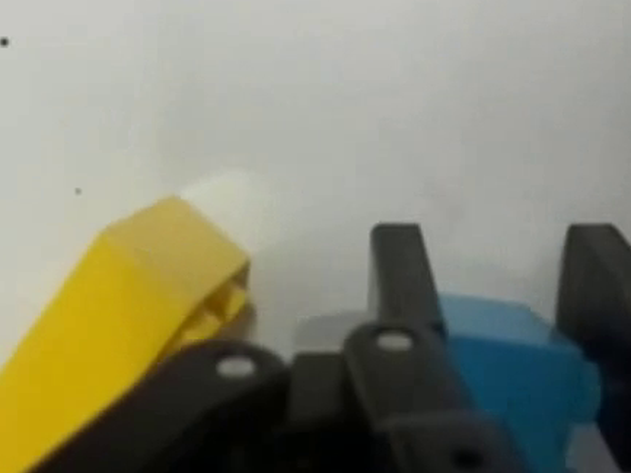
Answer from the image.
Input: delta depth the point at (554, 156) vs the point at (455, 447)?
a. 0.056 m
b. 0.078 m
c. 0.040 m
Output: b
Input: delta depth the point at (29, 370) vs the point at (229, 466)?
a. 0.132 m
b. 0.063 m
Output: b
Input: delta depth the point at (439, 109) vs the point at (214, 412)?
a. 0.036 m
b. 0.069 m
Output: b
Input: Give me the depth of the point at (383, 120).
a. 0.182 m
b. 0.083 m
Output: a
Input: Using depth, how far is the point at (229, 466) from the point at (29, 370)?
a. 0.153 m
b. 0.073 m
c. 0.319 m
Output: b
